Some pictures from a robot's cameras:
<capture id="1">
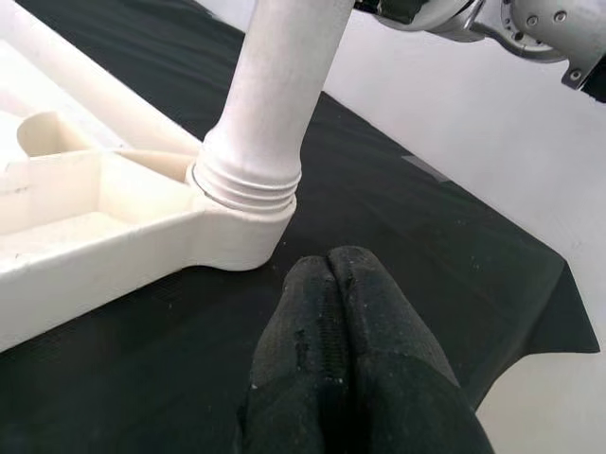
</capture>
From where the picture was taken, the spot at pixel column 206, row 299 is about 22.5 centimeters away.
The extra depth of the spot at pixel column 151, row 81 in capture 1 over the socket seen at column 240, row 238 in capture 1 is 24.0 centimeters.
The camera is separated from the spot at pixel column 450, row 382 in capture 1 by 6.0 centimeters.
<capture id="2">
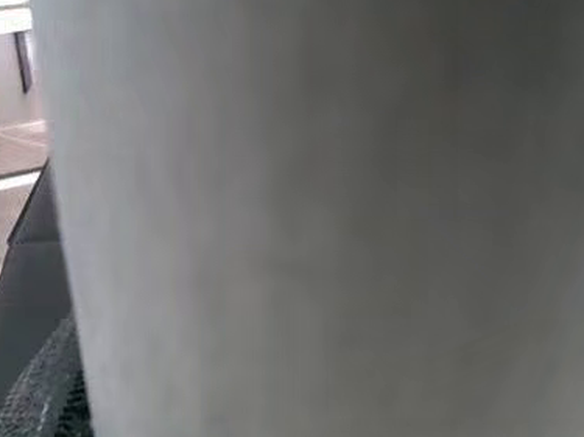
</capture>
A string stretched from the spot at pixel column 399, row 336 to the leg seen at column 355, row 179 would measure 1.4 centimeters.
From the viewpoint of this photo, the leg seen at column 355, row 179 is 4.8 centimeters away.
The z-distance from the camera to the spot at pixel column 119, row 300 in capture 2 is 5.7 centimeters.
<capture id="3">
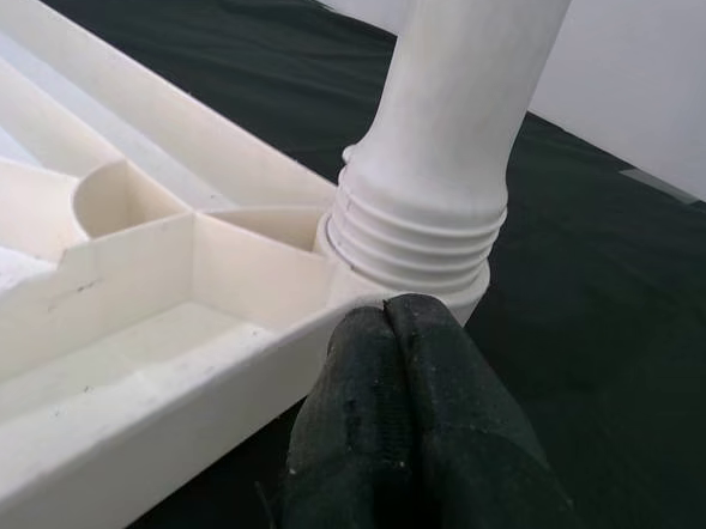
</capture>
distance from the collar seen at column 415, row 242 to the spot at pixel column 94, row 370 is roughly 11.1 centimeters
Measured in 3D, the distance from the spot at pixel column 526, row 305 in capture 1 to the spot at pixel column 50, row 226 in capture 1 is 40.0 centimeters.
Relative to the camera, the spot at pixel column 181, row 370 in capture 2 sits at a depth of 5.7 centimeters.
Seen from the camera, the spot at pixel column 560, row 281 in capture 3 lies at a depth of 29.6 centimeters.
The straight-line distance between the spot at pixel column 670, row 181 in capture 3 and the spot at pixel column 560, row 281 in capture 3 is 26.2 centimeters.
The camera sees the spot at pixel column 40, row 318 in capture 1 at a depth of 16.7 centimeters.
